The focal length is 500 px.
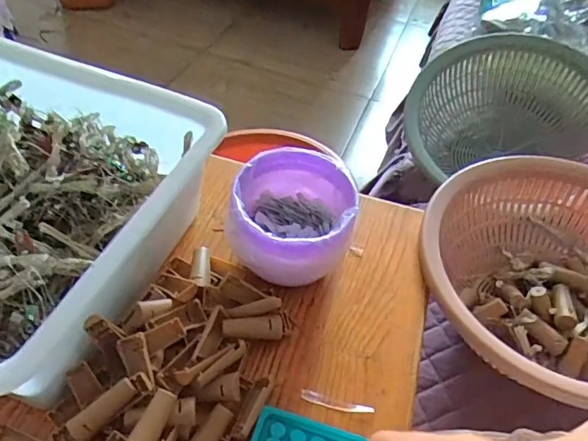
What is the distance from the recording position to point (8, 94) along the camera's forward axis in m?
0.502

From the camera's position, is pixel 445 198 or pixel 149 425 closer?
pixel 149 425

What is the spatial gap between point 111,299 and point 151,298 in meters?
0.035

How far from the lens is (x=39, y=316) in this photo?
1.204ft

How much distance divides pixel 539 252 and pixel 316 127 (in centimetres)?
115.9

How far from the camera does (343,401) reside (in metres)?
0.403

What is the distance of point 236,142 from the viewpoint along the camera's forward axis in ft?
2.947

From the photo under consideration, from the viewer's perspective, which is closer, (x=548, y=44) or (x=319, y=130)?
(x=548, y=44)

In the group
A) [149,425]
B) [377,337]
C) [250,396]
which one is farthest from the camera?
[377,337]

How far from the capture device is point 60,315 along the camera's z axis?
349 millimetres

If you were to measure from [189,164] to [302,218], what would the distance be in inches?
4.63

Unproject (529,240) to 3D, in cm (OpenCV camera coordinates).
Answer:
(28.7, 2.5, 61.5)

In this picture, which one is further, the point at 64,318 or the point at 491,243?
the point at 491,243

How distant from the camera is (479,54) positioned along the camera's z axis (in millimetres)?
723

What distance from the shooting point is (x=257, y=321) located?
1.370 ft

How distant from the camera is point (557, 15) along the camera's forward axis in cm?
83.2

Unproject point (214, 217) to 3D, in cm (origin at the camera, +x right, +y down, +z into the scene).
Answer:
(-8.2, -0.3, 51.8)

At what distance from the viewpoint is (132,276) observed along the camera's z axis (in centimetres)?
41.9

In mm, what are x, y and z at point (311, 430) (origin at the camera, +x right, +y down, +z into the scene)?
(13, 157, 379)

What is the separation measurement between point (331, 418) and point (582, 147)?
24.11 inches

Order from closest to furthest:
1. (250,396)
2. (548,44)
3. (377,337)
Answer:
(250,396) < (377,337) < (548,44)

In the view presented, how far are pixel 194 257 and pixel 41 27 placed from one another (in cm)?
150.5

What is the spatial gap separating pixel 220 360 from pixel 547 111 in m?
0.620
